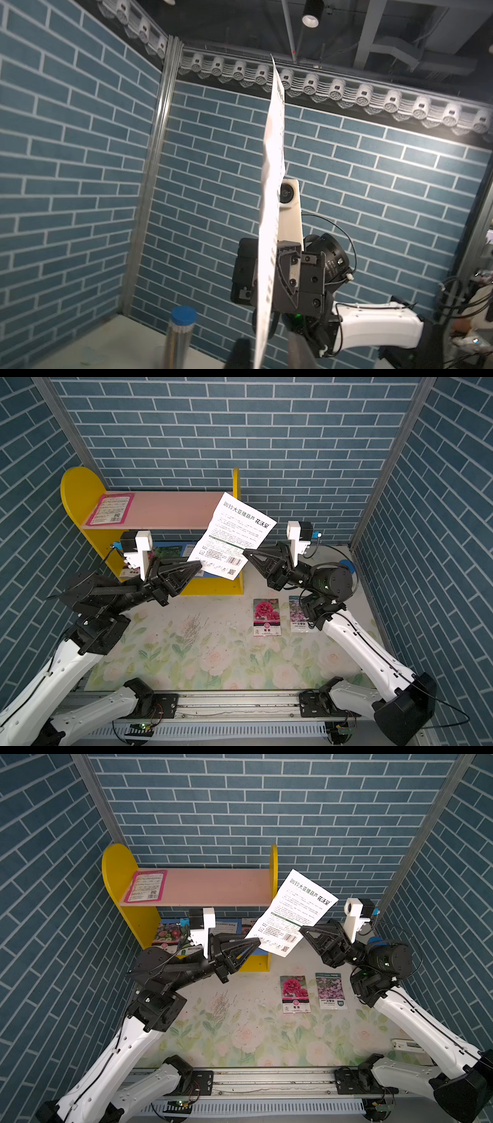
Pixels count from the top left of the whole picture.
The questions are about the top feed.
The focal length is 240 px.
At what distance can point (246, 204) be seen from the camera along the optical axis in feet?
2.585

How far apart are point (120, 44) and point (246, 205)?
53.9cm

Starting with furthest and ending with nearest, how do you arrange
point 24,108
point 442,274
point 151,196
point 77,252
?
1. point 151,196
2. point 77,252
3. point 442,274
4. point 24,108

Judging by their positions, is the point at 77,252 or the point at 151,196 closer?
the point at 77,252

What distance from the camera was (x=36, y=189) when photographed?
1.936 feet

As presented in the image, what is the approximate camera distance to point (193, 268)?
0.847m

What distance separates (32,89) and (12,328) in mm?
530

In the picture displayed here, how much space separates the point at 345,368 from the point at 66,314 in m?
0.877

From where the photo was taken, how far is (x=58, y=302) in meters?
0.699

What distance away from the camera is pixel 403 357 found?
0.371 m

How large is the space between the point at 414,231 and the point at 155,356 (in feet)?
2.812

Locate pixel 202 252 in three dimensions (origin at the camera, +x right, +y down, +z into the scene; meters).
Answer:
(-0.152, 0.232, 0.837)

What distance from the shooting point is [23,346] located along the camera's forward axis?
633mm

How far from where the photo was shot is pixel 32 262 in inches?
24.19

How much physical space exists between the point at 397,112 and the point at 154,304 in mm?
1022

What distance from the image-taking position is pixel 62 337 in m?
0.736

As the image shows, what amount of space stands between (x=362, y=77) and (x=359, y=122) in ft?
0.380

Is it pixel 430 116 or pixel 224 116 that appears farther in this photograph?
pixel 224 116

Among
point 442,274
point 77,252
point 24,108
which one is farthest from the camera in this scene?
point 77,252

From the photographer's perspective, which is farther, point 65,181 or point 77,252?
point 77,252

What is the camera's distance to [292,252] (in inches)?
9.19

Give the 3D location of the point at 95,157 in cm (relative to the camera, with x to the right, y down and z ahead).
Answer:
(-41.1, -6.4, 70.6)

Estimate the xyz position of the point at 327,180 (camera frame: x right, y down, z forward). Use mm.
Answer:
(251, -6, 707)
